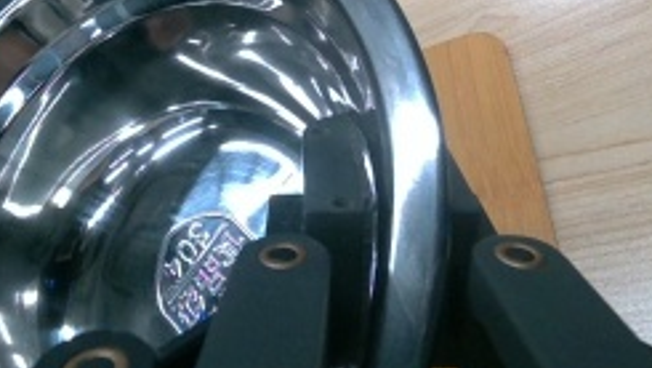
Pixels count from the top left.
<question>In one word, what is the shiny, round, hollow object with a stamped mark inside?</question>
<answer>bowl</answer>
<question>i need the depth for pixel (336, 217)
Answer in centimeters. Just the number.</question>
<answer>7.6</answer>
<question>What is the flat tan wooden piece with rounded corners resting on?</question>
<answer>the light wood-grain surface</answer>
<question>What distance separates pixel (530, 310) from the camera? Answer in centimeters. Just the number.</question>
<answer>6.3</answer>
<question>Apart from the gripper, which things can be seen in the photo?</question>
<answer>metal bowl, wooden board, table</answer>
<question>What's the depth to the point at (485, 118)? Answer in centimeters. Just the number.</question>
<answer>19.3</answer>
